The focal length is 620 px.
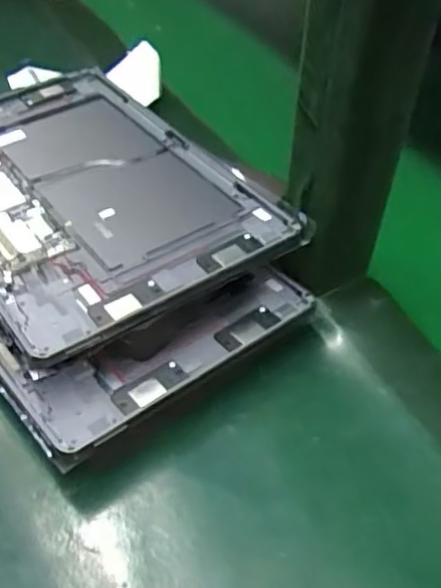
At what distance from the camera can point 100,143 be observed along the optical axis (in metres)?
0.433

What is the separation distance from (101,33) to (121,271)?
452 mm

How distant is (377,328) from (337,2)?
0.555 ft

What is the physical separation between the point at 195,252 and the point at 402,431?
0.481 ft

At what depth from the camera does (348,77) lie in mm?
306

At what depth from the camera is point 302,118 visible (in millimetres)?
337

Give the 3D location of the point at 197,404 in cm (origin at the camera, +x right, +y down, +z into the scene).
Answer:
(-1.3, 6.1, 33.8)

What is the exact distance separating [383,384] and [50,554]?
0.196 metres

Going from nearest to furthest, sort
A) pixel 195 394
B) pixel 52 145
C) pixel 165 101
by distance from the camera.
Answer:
pixel 195 394
pixel 52 145
pixel 165 101

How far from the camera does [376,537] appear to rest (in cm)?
27.9

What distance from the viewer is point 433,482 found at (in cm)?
29.8

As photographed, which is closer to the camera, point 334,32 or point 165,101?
point 334,32

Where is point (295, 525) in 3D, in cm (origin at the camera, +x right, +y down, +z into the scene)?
(3.6, 11.0, 28.5)

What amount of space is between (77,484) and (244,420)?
9.4cm

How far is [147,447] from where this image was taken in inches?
12.48

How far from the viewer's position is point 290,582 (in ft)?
0.871

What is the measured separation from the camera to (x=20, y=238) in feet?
1.181

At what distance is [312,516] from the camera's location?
28.8 cm

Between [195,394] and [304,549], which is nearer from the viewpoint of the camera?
[304,549]

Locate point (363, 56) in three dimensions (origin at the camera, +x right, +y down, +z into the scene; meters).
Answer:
(0.063, -0.104, 0.295)

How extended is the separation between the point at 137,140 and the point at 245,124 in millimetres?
648

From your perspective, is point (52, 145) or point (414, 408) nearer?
point (414, 408)

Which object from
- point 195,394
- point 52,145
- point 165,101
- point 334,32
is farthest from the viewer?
point 165,101
